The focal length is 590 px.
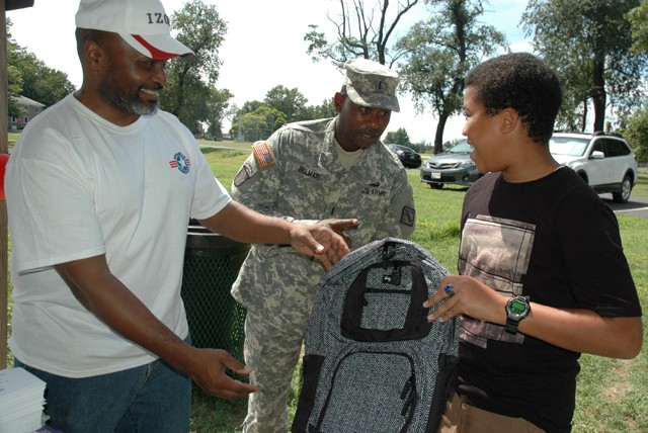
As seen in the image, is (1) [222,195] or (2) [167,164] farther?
(1) [222,195]

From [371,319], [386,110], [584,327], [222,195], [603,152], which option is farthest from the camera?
[603,152]

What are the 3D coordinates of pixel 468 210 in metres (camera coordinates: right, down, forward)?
(0.54, -0.02, 2.18)

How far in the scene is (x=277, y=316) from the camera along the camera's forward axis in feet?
10.0

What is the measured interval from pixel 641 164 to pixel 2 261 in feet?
164

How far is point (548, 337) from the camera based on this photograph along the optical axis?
5.68 feet

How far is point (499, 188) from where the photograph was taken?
6.73ft

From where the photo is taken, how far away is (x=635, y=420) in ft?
13.4

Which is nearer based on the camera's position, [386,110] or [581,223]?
[581,223]

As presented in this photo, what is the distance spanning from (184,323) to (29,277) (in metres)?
0.61

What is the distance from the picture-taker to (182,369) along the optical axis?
172cm

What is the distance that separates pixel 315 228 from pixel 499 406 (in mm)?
991

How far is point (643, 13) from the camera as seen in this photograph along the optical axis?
2427 centimetres

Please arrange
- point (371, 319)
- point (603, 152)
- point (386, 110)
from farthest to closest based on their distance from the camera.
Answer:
1. point (603, 152)
2. point (386, 110)
3. point (371, 319)

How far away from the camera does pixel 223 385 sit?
1.71 metres

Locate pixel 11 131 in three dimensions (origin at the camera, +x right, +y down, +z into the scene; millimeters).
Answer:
(-34981, -9581, 65625)

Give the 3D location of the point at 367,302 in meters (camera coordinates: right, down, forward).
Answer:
(0.15, 0.30, 2.05)

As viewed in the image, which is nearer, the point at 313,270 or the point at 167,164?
the point at 167,164

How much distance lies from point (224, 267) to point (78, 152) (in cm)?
218

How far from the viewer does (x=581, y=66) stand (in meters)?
32.4

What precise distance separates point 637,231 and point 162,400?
11.5m

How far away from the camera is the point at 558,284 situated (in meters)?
1.84

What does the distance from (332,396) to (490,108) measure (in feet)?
3.60
